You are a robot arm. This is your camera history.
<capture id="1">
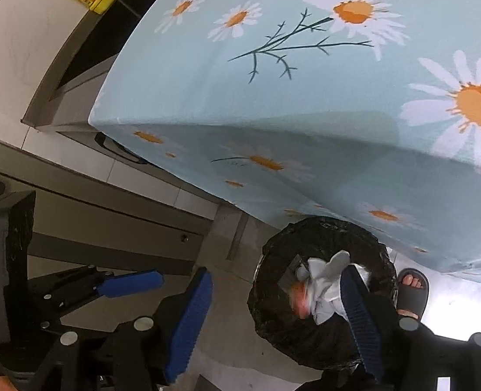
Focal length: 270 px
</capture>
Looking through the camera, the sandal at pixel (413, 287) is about 69.1cm away.
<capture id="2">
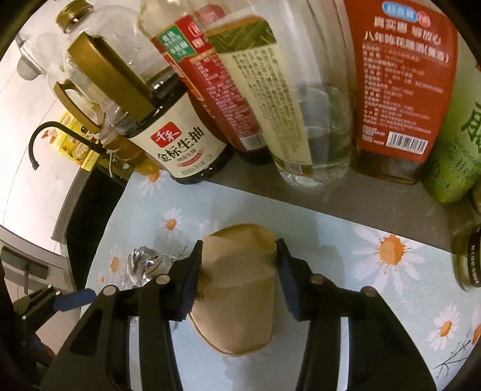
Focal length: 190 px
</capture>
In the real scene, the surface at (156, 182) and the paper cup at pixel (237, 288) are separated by 21.4cm, point to point.
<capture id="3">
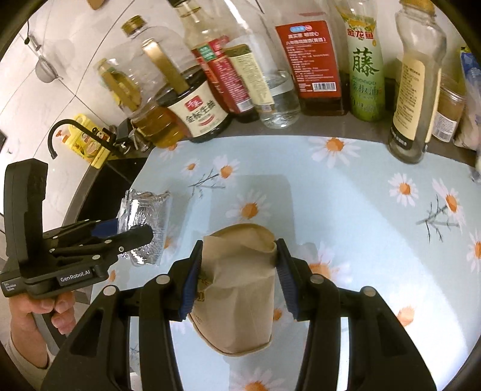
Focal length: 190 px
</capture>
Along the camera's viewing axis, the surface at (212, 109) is 27.1cm out.
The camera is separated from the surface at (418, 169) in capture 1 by 8.4cm.
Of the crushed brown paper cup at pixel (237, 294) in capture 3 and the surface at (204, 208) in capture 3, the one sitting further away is the surface at (204, 208) in capture 3.
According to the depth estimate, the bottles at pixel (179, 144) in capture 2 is 16.1cm from the camera.
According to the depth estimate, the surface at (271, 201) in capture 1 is 36.8cm from the camera.
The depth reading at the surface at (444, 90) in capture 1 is 6.9cm.
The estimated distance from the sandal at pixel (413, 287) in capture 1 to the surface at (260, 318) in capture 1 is 58.7cm.
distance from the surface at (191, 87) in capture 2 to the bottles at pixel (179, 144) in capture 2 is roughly 5.9cm
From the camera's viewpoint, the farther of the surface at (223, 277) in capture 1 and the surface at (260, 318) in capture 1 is the surface at (223, 277) in capture 1.
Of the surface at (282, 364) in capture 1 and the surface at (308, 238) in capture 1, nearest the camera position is the surface at (308, 238) in capture 1.
